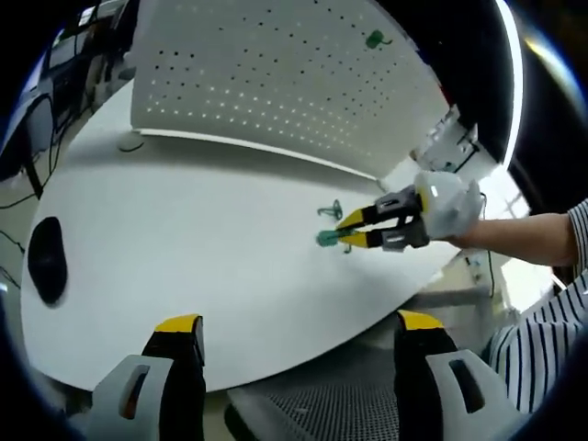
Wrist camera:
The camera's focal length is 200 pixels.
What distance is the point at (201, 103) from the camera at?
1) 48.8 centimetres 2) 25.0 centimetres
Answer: 2)
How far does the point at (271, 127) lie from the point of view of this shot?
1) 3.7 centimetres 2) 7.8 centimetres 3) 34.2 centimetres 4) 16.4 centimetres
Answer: 3)
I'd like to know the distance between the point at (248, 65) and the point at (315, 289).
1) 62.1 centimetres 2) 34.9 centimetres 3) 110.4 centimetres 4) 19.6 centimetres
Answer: 2)
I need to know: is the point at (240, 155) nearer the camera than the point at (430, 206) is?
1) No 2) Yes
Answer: 1)
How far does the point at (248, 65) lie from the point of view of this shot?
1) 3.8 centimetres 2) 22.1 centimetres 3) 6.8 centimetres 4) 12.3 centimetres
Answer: 2)
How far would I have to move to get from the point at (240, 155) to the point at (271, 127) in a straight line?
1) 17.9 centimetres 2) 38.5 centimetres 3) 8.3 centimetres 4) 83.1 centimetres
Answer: 3)
